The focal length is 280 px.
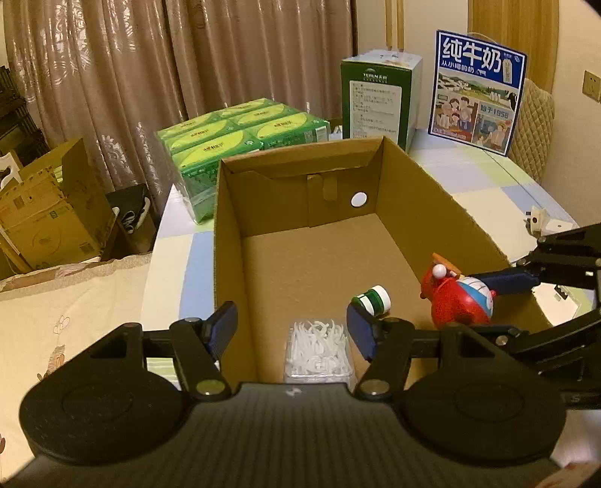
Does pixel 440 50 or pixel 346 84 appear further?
pixel 440 50

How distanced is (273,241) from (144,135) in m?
1.29

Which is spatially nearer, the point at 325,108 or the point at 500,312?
the point at 500,312

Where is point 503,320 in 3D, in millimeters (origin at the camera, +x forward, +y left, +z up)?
(175, -172, -67)

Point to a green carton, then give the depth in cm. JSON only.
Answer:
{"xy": [379, 97], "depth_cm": 42.5}

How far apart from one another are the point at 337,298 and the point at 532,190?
52.3 centimetres

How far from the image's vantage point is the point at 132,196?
1.33 metres

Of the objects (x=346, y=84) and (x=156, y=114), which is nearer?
(x=346, y=84)

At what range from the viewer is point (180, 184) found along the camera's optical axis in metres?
0.42

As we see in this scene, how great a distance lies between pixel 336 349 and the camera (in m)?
0.24

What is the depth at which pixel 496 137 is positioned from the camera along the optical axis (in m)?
0.53

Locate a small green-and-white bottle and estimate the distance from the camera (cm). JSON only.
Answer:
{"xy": [372, 298], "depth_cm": 27.7}

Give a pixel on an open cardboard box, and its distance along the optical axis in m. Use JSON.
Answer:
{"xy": [421, 195], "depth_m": 0.280}

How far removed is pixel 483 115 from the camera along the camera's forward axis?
513 mm

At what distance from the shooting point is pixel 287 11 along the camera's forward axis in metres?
0.99

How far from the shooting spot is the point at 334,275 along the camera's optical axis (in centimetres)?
33.9

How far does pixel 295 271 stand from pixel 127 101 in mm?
1366

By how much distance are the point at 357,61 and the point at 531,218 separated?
40.1cm

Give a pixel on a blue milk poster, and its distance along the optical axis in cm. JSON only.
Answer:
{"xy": [477, 90], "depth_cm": 48.4}

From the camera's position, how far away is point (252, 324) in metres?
0.30

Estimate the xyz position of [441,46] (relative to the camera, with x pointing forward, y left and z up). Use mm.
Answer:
(461, -337, 439)
